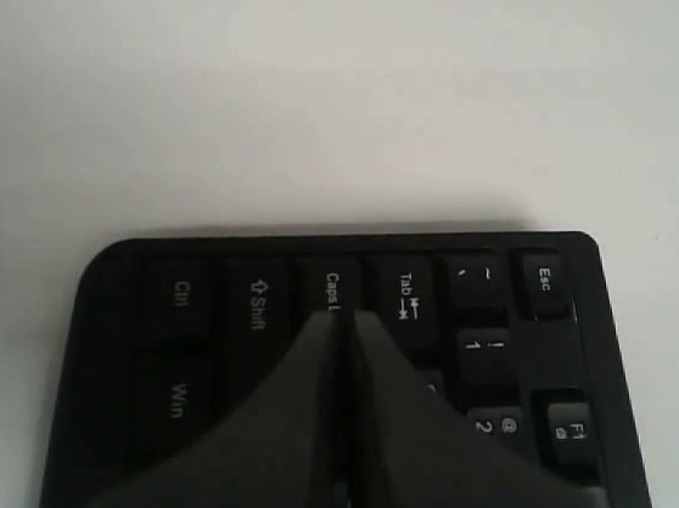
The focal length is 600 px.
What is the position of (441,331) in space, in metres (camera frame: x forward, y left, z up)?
(0.155, -0.026, -0.020)

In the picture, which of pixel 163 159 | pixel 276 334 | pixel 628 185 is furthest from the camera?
pixel 628 185

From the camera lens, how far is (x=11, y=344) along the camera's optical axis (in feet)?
0.51

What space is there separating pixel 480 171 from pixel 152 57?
4.32 inches

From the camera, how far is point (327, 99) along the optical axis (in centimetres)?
19.1

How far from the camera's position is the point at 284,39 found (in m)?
0.19

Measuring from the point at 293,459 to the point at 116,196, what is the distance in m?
0.13

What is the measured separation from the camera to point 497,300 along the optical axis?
15.8cm

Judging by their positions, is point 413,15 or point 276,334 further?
point 413,15

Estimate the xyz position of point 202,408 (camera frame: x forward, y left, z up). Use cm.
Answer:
(14.1, 3.2, -3.6)

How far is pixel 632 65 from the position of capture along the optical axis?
21.4 cm

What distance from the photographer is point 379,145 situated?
0.622ft

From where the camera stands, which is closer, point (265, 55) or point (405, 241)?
point (405, 241)

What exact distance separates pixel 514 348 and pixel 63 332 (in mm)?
117

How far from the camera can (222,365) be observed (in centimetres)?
14.5

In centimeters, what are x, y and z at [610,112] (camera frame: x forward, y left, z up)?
(20.7, -9.4, 4.9)

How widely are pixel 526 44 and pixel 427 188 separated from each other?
6.9 cm

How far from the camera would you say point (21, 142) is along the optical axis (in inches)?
6.73

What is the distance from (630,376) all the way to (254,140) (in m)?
0.13

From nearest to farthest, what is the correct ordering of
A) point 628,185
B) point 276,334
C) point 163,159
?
1. point 276,334
2. point 163,159
3. point 628,185

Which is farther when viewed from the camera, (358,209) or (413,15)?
(413,15)

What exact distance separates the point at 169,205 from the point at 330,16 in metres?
0.09

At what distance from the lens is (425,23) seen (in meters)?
0.20
